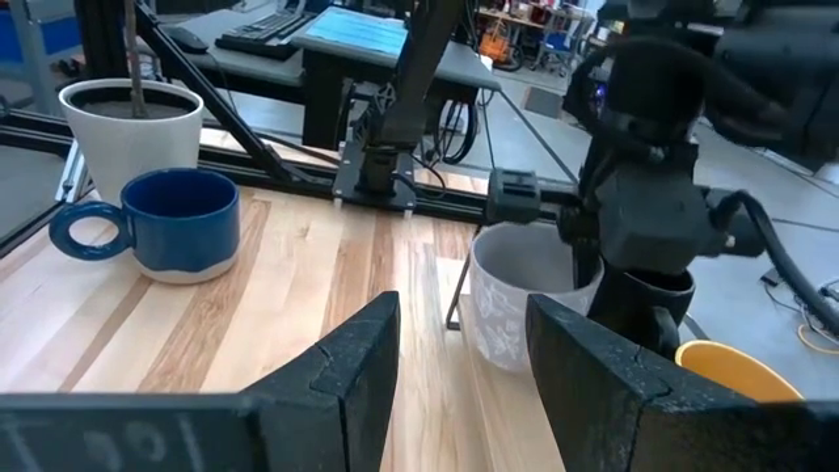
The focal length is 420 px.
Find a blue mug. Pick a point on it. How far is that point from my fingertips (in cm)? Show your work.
Where the fingertips would meet: pixel (467, 310), depth ~ 10.9 cm
Blue mug: pixel (185, 222), depth ~ 42.1 cm
Ahead = object depth - fingertip depth = 42.1 - 10.9 = 31.2 cm
Right of the fingertips ~ -25.1 cm
Down from the fingertips ~ -3.5 cm
Total distance = sqrt(ahead**2 + right**2 + down**2) = sqrt(31.2**2 + (-25.1)**2 + (-3.5)**2) = 40.2 cm
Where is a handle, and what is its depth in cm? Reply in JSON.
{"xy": [95, 209], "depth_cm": 42.2}
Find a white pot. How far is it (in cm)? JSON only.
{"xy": [129, 146], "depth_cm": 46.2}
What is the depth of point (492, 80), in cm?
104.3
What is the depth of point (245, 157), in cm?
71.3
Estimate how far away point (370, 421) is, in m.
0.076
